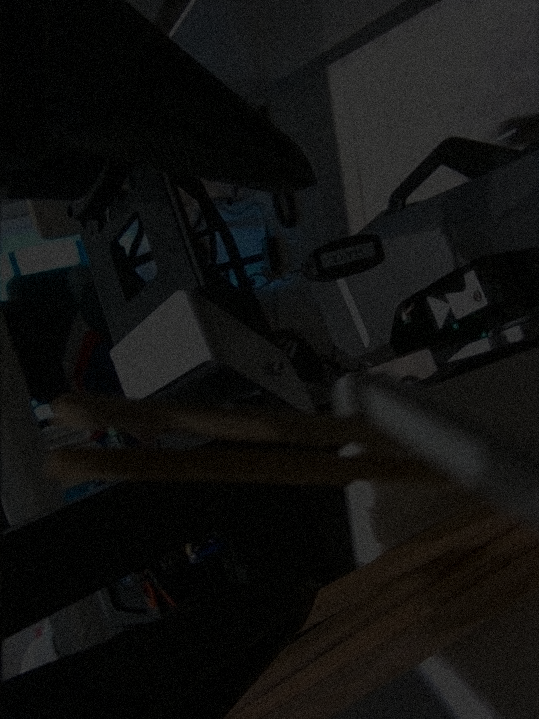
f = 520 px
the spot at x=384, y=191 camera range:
1.024 m
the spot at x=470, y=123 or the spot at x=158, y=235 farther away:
the spot at x=470, y=123
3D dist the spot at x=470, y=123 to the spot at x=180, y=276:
0.676 m
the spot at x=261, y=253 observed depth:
1.441 m
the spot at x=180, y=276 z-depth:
0.346 m
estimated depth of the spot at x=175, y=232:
0.346 m
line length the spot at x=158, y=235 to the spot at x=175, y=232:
0.020 m
